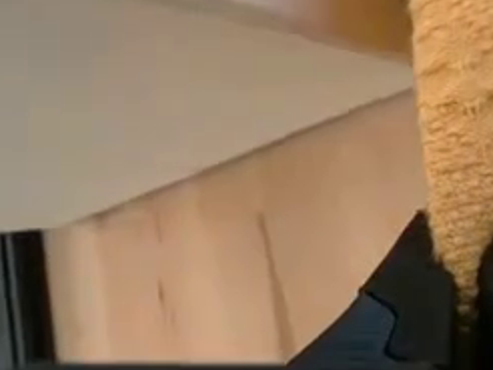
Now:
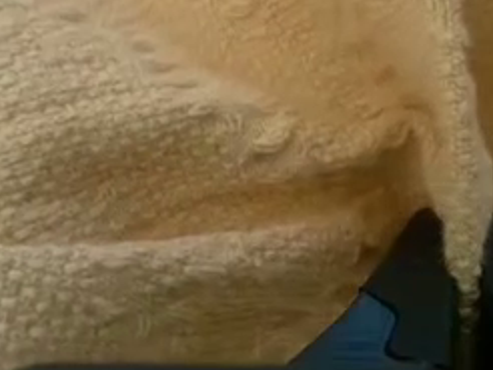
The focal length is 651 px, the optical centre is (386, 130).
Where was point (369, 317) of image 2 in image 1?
on the gripper
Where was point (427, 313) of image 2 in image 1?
on the gripper
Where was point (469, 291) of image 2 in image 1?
on the gripper
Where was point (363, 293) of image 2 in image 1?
on the gripper
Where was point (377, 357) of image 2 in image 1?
on the gripper
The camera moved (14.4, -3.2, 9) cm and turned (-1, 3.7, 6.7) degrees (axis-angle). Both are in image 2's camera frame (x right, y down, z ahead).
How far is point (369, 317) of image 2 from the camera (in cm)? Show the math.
Same point in image 1: it moves with the camera, so can't triangulate
Estimated depth ≈ 6.7 cm
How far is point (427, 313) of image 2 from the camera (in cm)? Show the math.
Same point in image 1: it moves with the camera, so can't triangulate
Estimated depth ≈ 6.8 cm
